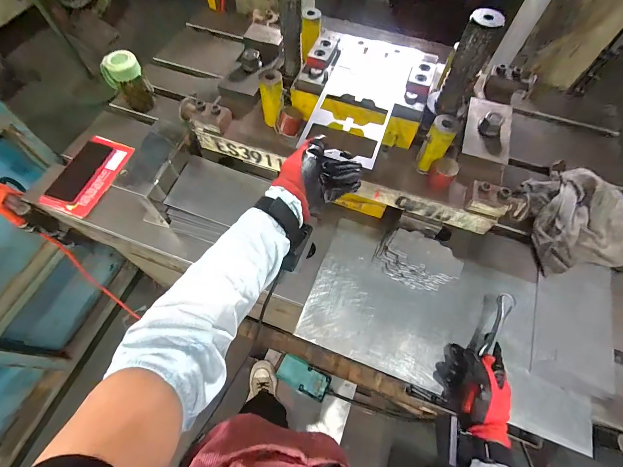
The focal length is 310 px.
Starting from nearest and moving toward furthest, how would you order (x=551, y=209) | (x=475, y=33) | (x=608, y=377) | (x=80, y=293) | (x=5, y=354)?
(x=475, y=33) < (x=608, y=377) < (x=551, y=209) < (x=5, y=354) < (x=80, y=293)

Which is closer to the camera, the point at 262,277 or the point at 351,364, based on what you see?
the point at 262,277

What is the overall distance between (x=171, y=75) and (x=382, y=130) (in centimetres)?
64.6

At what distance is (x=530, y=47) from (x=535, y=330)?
2.384 ft

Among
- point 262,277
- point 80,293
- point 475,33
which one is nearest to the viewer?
point 262,277

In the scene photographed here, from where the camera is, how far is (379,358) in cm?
53.8

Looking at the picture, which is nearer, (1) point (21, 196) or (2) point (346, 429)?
(1) point (21, 196)

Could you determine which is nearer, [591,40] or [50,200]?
[50,200]

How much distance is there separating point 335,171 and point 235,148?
0.249 metres

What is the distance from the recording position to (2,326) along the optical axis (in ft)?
3.263

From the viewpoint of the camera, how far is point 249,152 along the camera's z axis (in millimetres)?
593

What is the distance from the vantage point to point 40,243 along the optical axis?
1047 mm

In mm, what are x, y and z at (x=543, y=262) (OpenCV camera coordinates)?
(456, 57, 606)

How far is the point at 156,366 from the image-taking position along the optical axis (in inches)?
9.69

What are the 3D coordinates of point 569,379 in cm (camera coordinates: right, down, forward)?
(44.0, 24.9, 52.6)

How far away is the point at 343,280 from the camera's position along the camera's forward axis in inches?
23.61

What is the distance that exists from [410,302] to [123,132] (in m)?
0.759

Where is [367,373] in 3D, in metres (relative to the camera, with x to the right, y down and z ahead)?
(0.221, 0.554, 1.217)

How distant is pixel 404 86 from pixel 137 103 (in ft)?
2.124

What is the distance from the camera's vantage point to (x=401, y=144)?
0.573 m

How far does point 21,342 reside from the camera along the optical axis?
1.083 meters

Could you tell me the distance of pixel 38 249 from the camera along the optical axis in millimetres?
1049

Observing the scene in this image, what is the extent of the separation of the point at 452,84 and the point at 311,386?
109.7 centimetres
